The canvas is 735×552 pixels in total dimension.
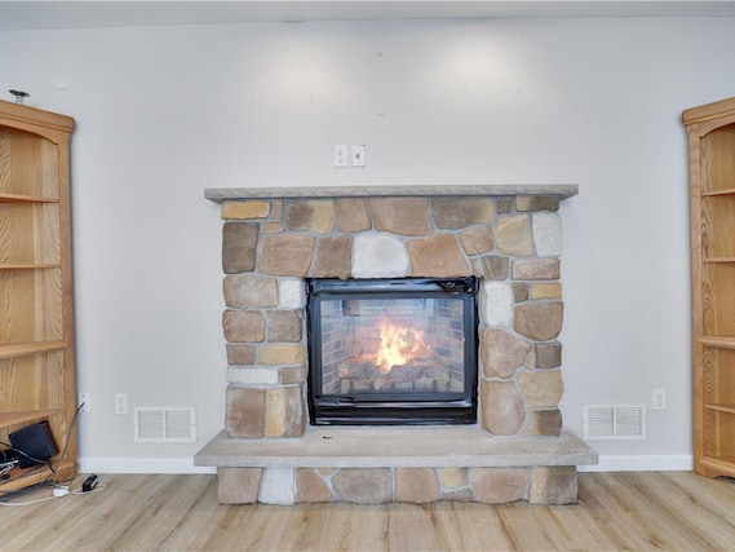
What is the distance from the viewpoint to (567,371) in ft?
7.50

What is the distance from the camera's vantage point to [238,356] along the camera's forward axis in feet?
6.93

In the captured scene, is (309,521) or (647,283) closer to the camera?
(309,521)

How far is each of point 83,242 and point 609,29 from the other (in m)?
2.94

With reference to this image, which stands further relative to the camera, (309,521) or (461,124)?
(461,124)

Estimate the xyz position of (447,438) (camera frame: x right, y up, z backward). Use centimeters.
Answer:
(38, -76, -209)

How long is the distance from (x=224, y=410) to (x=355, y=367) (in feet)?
2.45

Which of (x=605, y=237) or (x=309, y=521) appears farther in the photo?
(x=605, y=237)

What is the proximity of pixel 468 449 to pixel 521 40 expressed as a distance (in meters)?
2.02

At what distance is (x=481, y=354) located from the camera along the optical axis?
214 cm

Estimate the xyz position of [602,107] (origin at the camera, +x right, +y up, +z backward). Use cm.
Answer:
(121, 86, -226)

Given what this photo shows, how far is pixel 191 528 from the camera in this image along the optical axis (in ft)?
6.12

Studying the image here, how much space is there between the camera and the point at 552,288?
6.67ft

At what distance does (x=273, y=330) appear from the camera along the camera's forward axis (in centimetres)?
211

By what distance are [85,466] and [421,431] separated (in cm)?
177

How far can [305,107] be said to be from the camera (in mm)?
2317

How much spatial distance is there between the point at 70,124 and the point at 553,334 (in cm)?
262

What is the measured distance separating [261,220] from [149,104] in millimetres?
957

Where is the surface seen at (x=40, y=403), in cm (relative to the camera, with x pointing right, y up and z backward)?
(-169, -66, -238)

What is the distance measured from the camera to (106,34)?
2385mm

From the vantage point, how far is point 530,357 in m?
2.05
